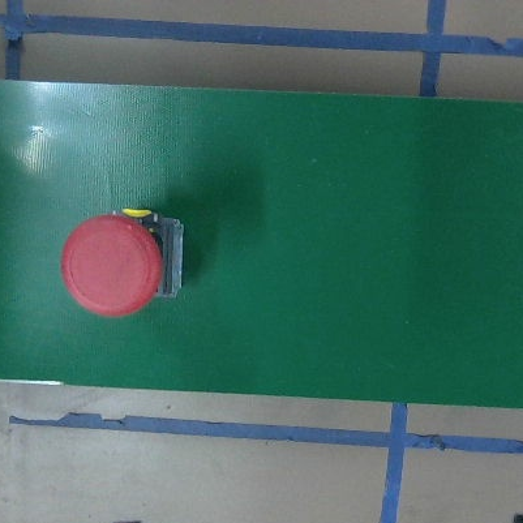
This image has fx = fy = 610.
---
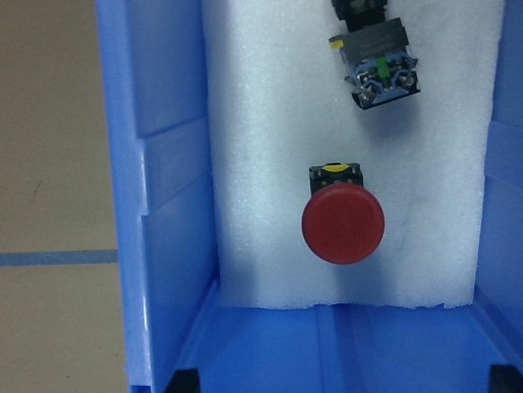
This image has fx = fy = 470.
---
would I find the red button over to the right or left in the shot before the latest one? left
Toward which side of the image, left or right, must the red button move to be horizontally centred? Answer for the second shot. left
